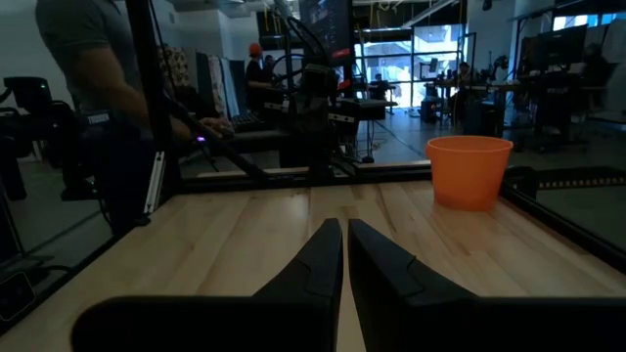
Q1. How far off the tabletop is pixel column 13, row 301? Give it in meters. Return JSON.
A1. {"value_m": 0.029}

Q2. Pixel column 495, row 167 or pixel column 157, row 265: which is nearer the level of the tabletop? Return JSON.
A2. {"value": "pixel column 157, row 265"}

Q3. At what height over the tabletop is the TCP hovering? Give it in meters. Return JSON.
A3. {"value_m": 0.203}

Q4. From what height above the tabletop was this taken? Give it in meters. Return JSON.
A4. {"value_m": 0.256}

